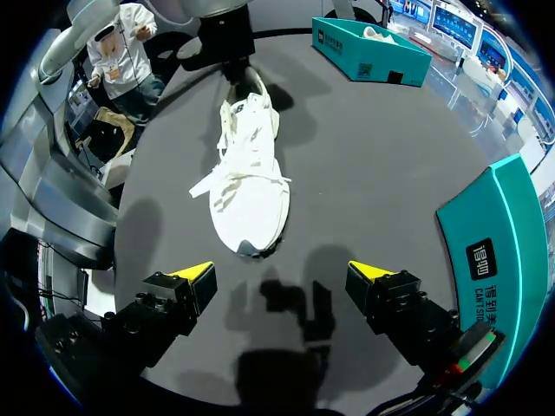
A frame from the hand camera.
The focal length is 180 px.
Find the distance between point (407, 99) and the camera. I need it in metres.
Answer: about 0.37 m
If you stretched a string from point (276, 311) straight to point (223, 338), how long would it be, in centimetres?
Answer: about 9 cm
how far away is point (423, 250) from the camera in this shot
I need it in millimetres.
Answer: about 211 mm
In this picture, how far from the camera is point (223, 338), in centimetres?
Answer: about 19 cm
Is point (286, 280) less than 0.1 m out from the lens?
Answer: no
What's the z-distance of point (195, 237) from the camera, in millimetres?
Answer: about 255 mm
